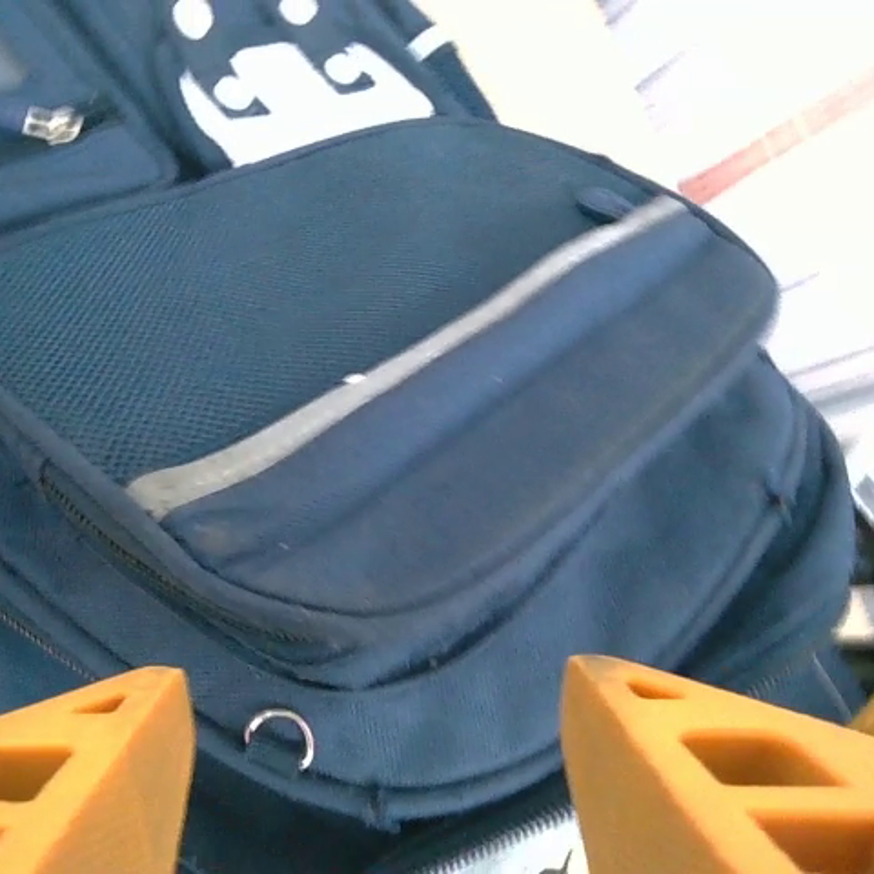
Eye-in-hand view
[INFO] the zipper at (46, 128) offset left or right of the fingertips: 10.8 cm left
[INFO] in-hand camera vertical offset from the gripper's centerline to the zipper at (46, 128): 6.0 cm up
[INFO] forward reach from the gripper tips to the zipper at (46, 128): 18.4 cm
